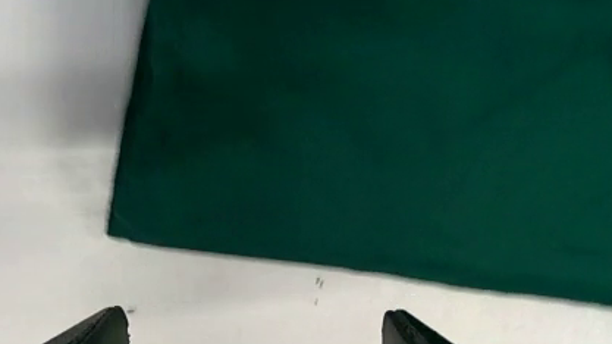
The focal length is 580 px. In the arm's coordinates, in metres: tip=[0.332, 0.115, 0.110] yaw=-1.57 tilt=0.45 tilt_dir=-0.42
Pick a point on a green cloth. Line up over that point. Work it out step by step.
Green cloth: at (460, 90)
Going straight down, the gripper lands at: (223, 198)
Error right in the image: about 0.092 m
Error up in the image: about 0.038 m
Image right, in the arm's axes = (cos(yaw), sin(yaw)) = (cos(-1.57), sin(-1.57)) = (0.001, -1.000)
Image up, in the arm's axes = (-sin(yaw), cos(yaw)) = (1.000, 0.001)
Move = error right * image right + error up * image up = 0.092 * (0.001, -1.000) + 0.038 * (1.000, 0.001) = (0.038, -0.092) m
New position = tip + move = (0.332, 0.115) + (0.038, -0.092) = (0.370, 0.023) m
Length of the move = sqrt(0.038^2 + (-0.092)^2) = 0.100 m
Lined up before moving (within 0.02 m)? 0.100 >= 0.02, so no
